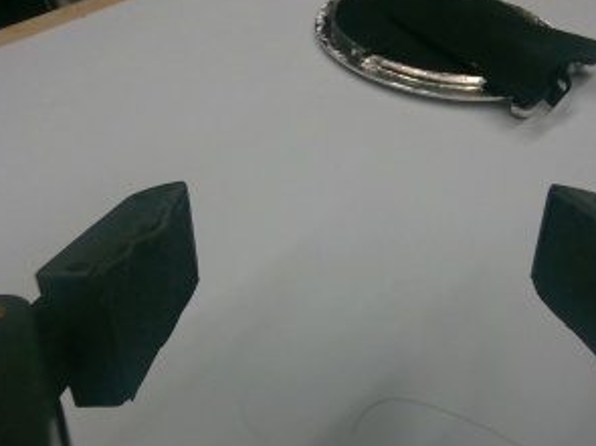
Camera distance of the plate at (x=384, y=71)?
251 millimetres

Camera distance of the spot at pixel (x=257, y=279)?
172 millimetres

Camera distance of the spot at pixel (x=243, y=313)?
163 millimetres

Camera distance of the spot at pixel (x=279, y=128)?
239 millimetres

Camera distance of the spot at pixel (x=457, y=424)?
125 millimetres

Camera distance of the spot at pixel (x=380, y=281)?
163 millimetres

